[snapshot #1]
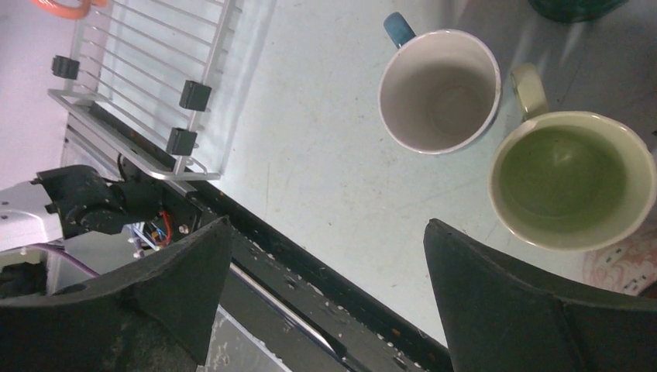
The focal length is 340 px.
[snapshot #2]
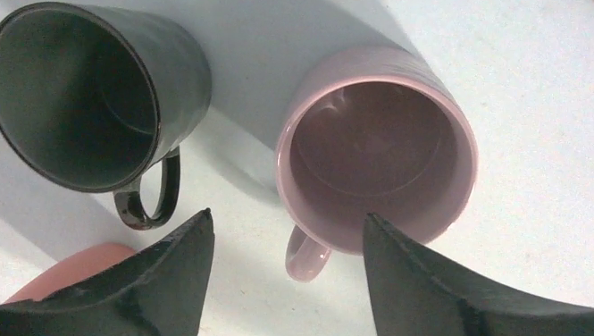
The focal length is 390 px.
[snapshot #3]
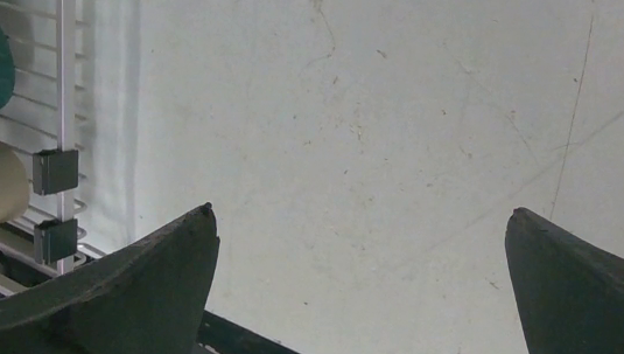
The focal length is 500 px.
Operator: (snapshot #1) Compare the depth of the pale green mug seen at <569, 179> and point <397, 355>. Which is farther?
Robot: point <397, 355>
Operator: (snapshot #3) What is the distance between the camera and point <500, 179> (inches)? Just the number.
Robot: 11.7
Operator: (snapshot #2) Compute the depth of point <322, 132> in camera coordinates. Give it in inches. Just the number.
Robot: 10.1
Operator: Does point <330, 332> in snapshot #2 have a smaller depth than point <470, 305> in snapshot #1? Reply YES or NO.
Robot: NO
